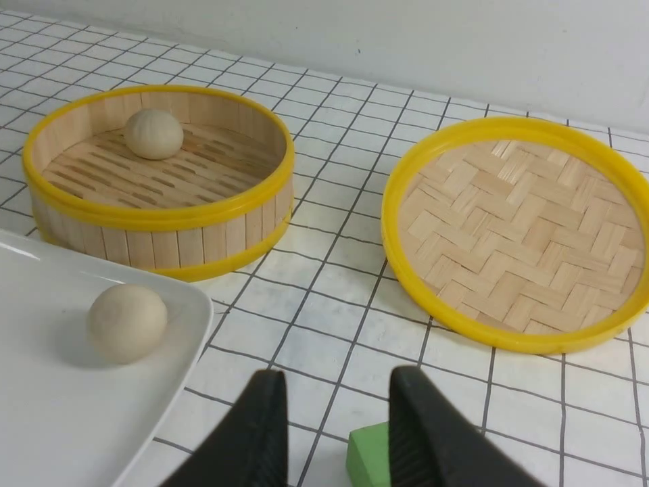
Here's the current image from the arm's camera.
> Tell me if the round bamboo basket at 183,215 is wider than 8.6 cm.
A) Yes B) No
A
